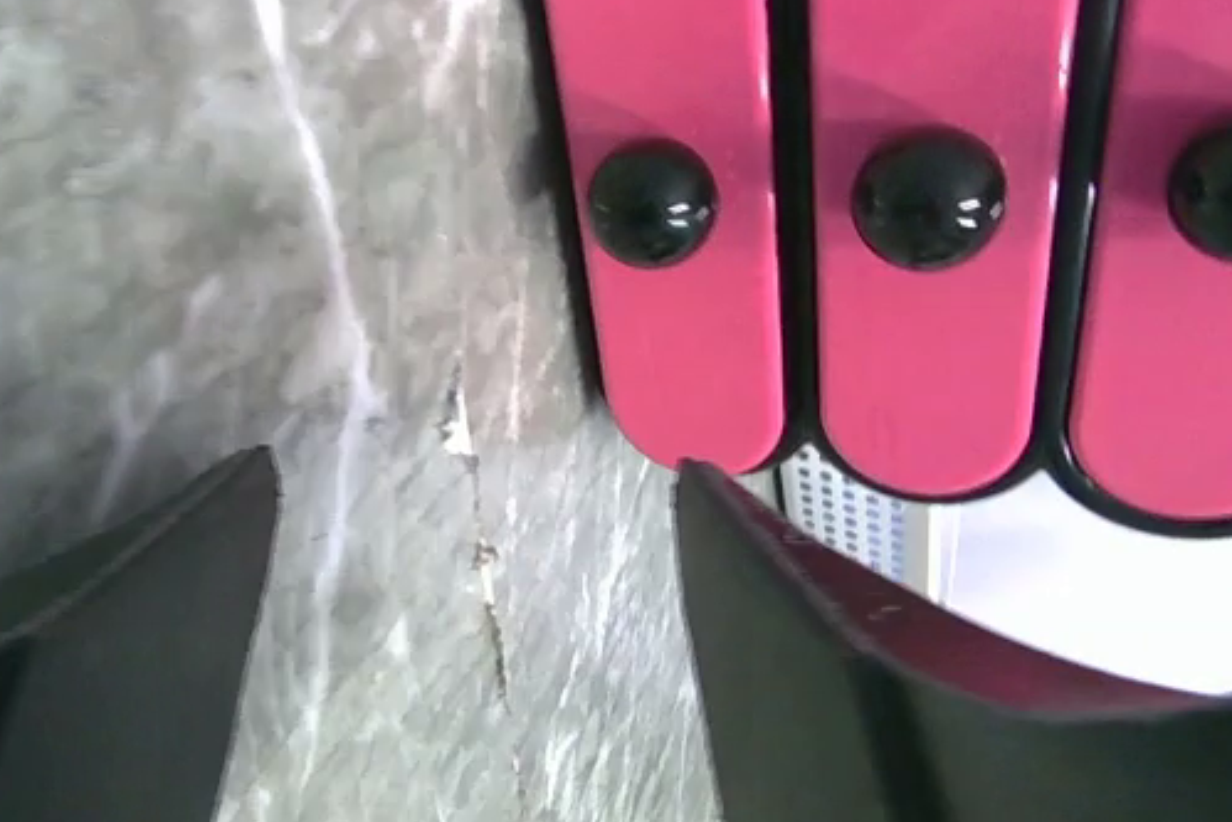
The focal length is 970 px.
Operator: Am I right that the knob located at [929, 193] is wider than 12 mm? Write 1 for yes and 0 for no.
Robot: 1
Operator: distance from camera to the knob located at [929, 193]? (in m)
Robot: ~0.194 m
